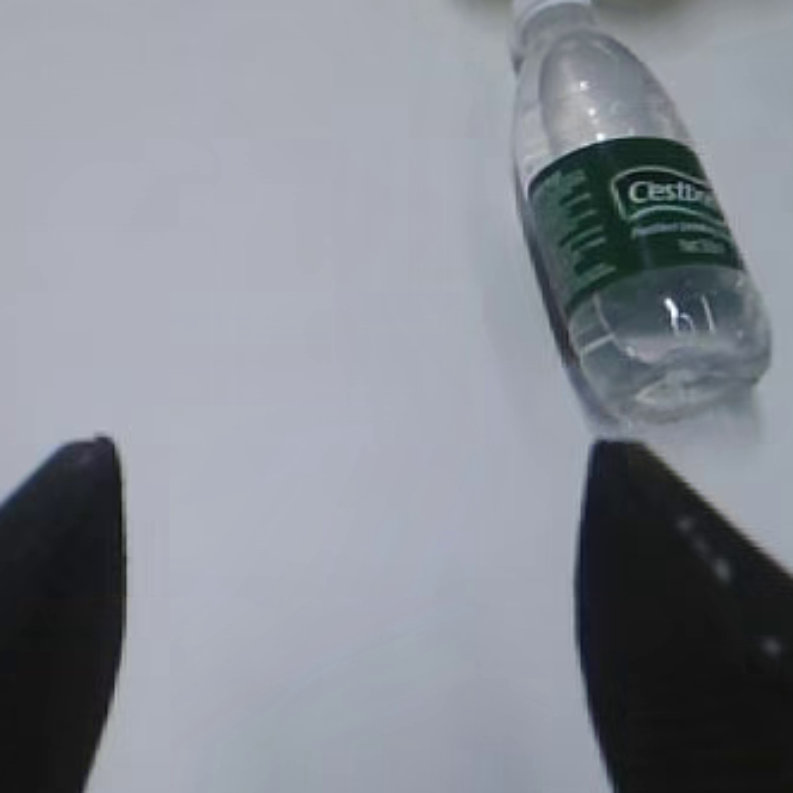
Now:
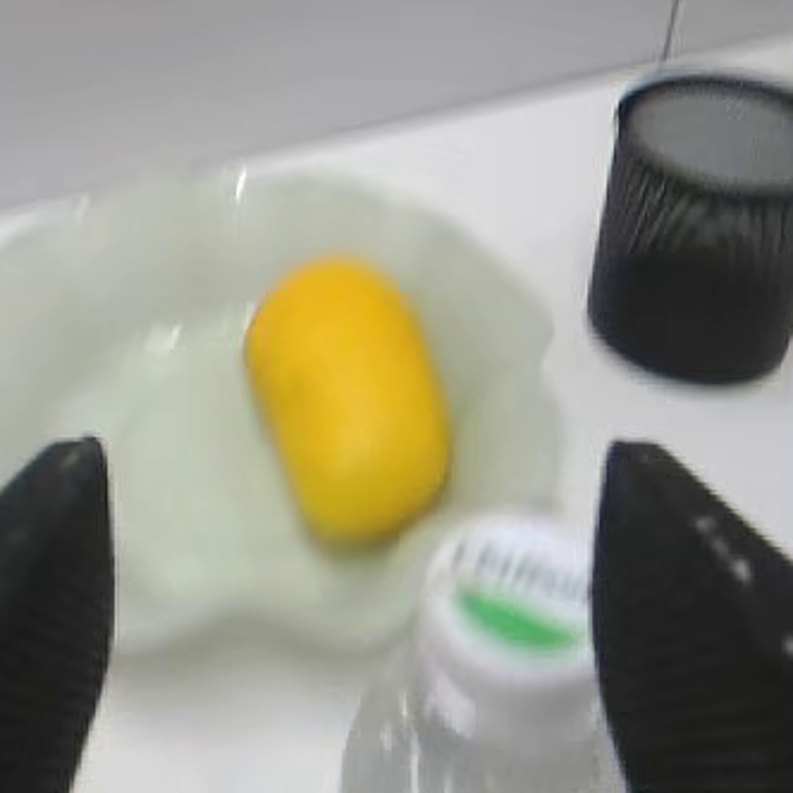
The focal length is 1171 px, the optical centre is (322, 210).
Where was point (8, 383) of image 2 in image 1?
out of view
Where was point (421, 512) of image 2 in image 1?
out of view
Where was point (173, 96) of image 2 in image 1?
out of view
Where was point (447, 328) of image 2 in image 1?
out of view
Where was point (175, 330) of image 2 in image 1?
out of view
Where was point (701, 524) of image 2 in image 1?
on the gripper
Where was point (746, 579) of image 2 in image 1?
on the gripper
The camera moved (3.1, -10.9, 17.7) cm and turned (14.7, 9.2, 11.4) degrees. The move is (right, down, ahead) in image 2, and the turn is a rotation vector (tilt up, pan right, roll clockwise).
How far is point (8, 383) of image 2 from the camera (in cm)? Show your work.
Match in image 1: out of view, so can't triangulate
Estimated depth ≈ 40.0 cm
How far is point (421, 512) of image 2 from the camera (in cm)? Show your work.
Match in image 1: out of view, so can't triangulate
Estimated depth ≈ 36.5 cm
